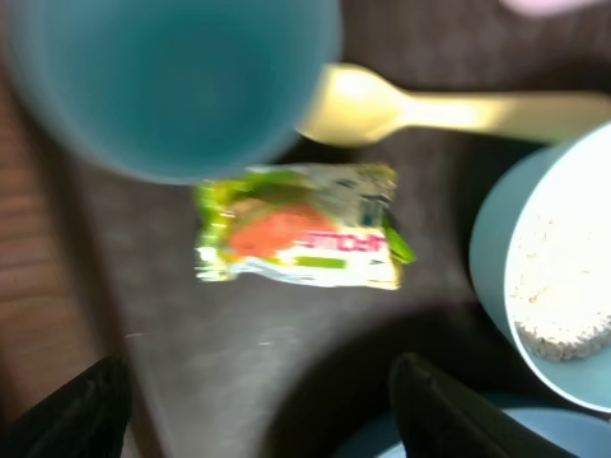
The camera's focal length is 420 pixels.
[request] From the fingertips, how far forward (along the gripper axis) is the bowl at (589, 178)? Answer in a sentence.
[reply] For the fingertips to be even with the bowl at (589, 178), the arm must advance 104 mm.
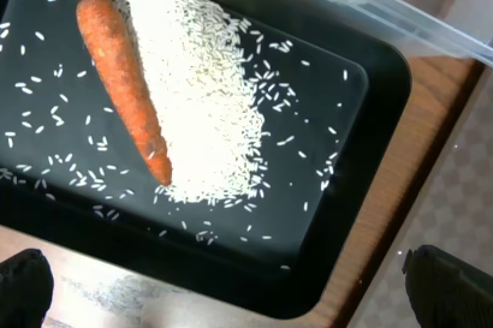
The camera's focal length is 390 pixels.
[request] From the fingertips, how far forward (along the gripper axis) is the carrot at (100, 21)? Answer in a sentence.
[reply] For the fingertips to be even with the carrot at (100, 21), the arm must advance 170 mm.
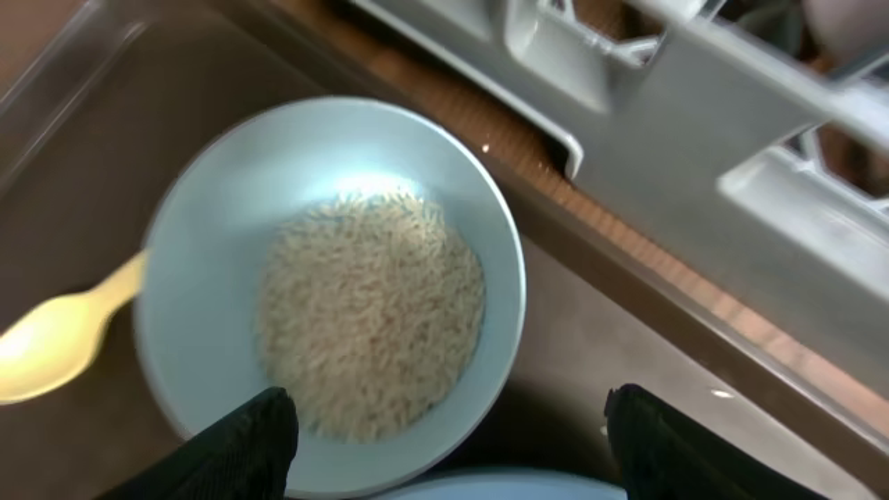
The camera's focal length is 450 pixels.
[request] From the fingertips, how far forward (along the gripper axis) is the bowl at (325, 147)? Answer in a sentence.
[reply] For the fingertips to be even with the bowl at (325, 147), the arm must advance 91 mm.
